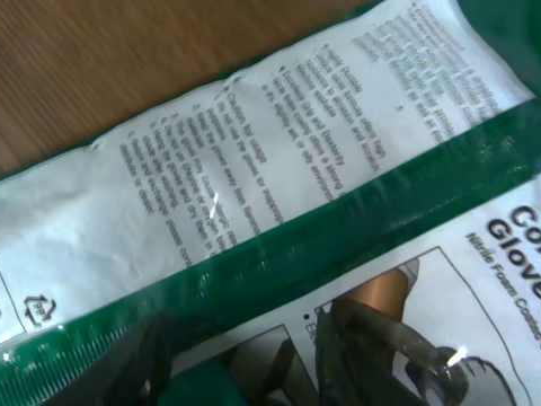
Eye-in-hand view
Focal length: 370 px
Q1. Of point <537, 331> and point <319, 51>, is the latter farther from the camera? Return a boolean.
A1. true

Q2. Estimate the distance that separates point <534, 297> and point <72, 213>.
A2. about 0.122 metres

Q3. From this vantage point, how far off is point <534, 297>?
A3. about 0.096 metres

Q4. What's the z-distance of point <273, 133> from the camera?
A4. about 0.106 metres

